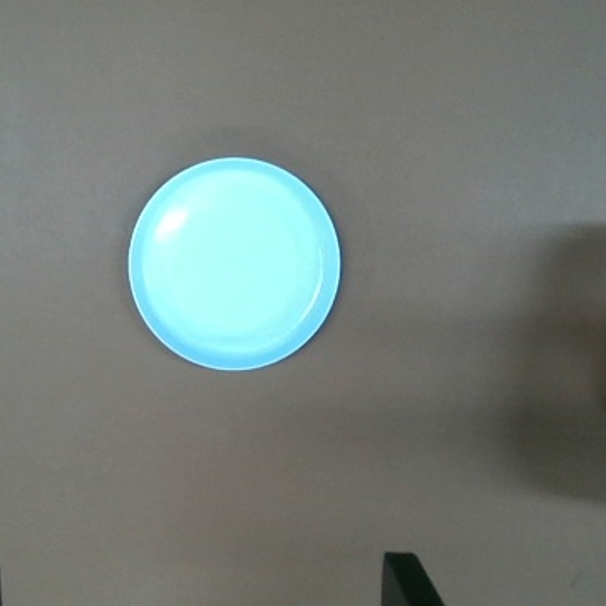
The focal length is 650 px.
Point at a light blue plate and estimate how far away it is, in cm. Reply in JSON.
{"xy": [235, 253], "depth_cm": 58.3}
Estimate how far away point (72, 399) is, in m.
0.61
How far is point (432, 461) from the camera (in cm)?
61.2
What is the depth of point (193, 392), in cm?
60.5
